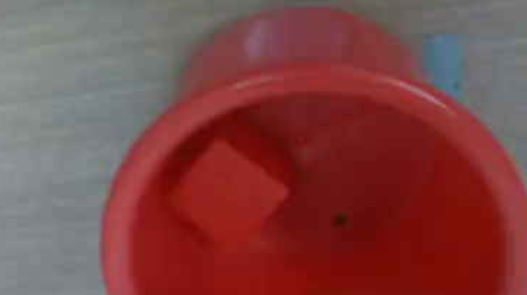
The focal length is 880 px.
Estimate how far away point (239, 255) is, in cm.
26.4
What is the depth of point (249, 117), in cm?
25.9
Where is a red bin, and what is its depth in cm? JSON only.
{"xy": [314, 110], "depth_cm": 25.8}
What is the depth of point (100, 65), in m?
0.262
